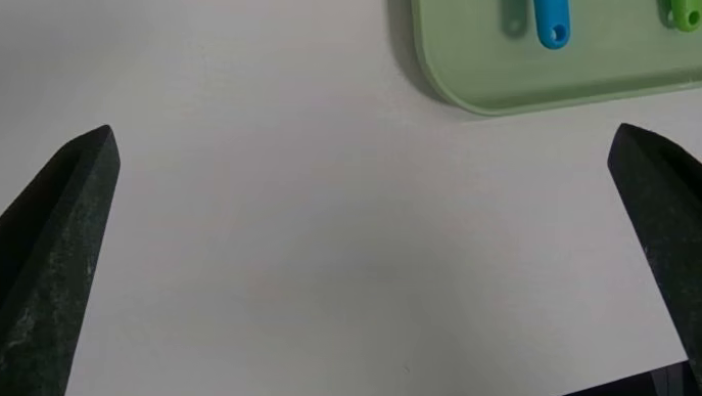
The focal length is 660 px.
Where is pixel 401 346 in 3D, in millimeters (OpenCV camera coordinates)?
(21, 65, 299)

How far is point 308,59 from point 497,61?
8.3 centimetres

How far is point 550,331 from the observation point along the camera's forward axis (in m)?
0.324

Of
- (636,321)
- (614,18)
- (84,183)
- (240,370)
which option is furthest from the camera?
(636,321)

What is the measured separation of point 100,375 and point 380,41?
17.4cm

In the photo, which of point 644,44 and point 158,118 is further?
point 644,44

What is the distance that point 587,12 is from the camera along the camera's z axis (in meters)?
0.296

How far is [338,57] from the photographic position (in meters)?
0.264

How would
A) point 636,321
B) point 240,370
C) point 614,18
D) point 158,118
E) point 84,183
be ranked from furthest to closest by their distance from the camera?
1. point 636,321
2. point 614,18
3. point 240,370
4. point 158,118
5. point 84,183

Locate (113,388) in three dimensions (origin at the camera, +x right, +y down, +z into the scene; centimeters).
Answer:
(-9.5, 7.5, 25.9)

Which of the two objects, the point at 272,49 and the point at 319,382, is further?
the point at 319,382

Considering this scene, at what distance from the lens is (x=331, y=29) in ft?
0.856

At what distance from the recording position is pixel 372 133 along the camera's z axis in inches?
10.81

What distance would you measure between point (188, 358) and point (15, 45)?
0.137 meters

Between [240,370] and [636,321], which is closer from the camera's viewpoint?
[240,370]

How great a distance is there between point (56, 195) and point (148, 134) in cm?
15.5

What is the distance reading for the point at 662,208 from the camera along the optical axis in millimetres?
106

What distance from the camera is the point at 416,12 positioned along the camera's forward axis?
26.4cm

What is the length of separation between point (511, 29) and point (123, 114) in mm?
165

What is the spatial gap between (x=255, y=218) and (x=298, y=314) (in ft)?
0.151

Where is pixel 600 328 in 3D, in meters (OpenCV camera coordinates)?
(0.121, 0.063, 0.333)

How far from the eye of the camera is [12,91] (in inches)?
8.93

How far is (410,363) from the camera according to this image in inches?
11.88
